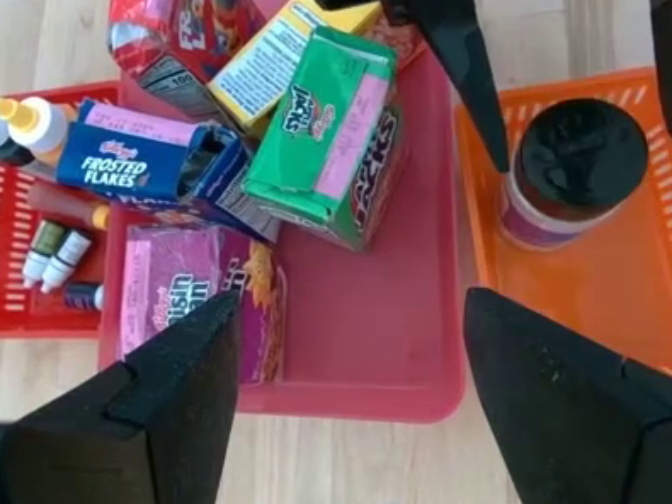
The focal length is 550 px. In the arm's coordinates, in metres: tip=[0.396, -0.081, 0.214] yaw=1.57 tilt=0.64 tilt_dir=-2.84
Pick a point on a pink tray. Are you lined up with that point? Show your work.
Pink tray: pixel (405, 346)
Spot straight below the gripper: (399, 339)
Gap right in the image: about 0.003 m
Gap up in the image: about -0.004 m
Image right, in the arm's axes = (cos(yaw), sin(yaw)) = (cos(1.57), sin(1.57)) = (0.001, 1.000)
Image up, in the arm's axes = (-sin(yaw), cos(yaw)) = (-1.000, 0.001)
Move = gap right * image right + gap up * image up = 0.003 * (0.001, 1.000) + (-0.004) * (-1.000, 0.001) = (0.004, 0.003) m
New position = tip + move = (0.396, -0.081) + (0.004, 0.003) = (0.400, -0.078) m
Distance to move = sqrt(0.004^2 + 0.003^2) = 0.005 m
Lined up (within 0.02 m)? 0.005 < 0.02, so yes
